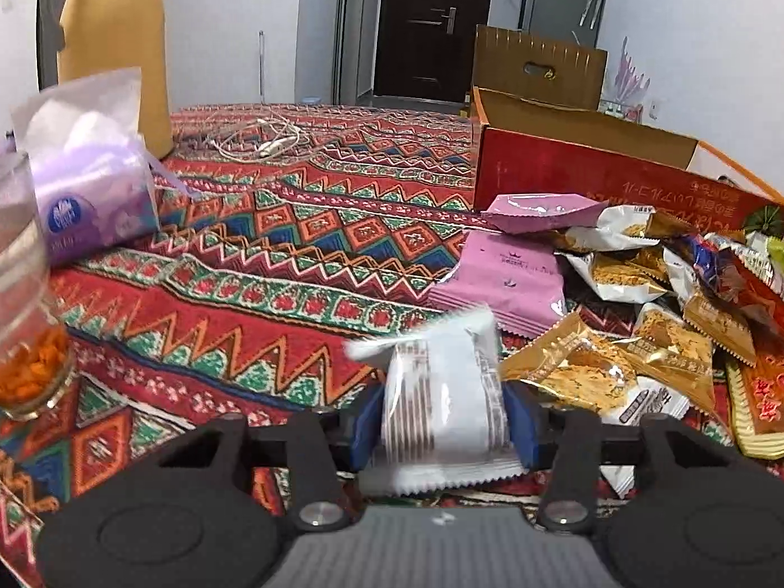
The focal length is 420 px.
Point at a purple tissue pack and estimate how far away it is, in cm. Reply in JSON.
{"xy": [95, 192], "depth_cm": 20.1}
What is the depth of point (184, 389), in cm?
15.4
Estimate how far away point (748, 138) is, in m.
0.990
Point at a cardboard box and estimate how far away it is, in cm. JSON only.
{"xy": [531, 146], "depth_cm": 29.7}
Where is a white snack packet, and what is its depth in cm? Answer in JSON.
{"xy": [443, 435], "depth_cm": 12.4}
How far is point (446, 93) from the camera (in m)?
4.376
